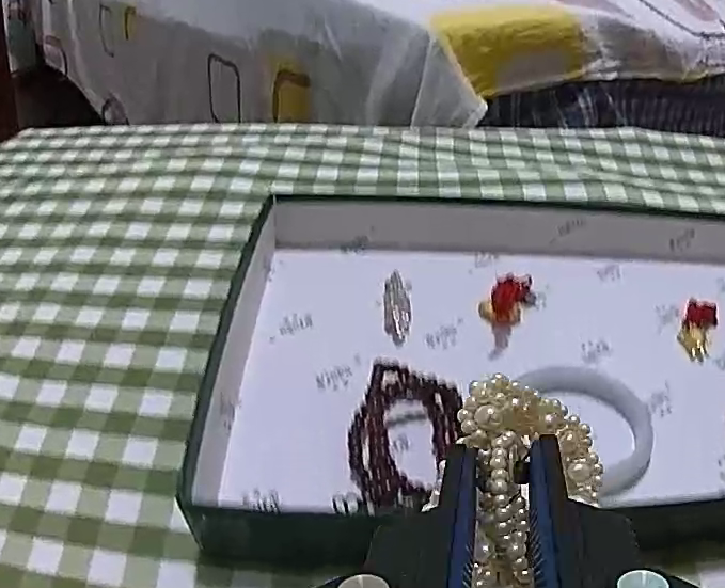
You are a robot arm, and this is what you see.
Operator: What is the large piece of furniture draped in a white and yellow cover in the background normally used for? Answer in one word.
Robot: Sleeping
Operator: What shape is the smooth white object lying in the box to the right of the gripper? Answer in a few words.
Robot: A round ring
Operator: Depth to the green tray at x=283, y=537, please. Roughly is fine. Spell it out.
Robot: Twenty-one centimetres
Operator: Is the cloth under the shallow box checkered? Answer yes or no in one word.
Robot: Yes
